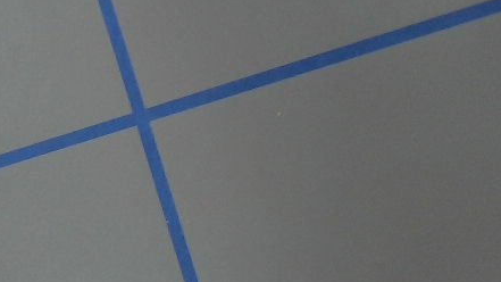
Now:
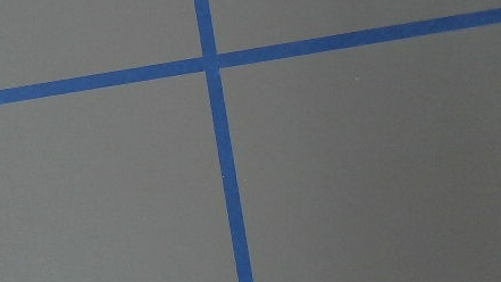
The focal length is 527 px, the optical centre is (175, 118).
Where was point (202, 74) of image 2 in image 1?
[135, 129]
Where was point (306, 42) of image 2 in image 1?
[225, 85]
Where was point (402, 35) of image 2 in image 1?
[316, 66]
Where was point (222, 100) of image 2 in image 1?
[155, 150]
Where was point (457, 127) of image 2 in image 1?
[383, 146]
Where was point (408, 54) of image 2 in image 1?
[324, 82]
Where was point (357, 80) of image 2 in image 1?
[279, 114]
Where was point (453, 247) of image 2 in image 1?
[398, 264]
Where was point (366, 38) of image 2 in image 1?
[282, 73]
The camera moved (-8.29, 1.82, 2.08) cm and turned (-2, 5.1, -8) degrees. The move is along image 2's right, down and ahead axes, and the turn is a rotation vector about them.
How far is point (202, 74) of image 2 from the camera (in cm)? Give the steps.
Same point in image 1: (135, 129)
Lens distortion: small
With the camera's turn undone = (135, 129) rotated by (2, -5.1, 8) degrees = (88, 102)
Disparity in x = 88 − 202 = -114 px
Pixels from centre = 88 − 175 = -87 px
Depth = (focal length × move right − pixels from centre × move ahead) ÷ disparity = (527 × (-8.29) − (-87) × 2.08) ÷ (-114) = (-4368.83 − (-180.96)) ÷ (-114) = -4187.87 ÷ (-114) = 36.7 cm
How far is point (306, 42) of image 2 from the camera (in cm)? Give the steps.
Same point in image 1: (225, 85)
Lens distortion: small
With the camera's turn undone = (225, 85) rotated by (2, -5.1, 8) degrees = (184, 71)
Disparity in x = 184 − 306 = -122 px
Pixels from centre = 184 − 175 = 9 px
Depth = (focal length × move right − pixels from centre × move ahead) ÷ disparity = (527 × (-8.29) − 9 × 2.08) ÷ (-122) = (-4368.83 − 18.72) ÷ (-122) = -4387.55 ÷ (-122) = 36.0 cm
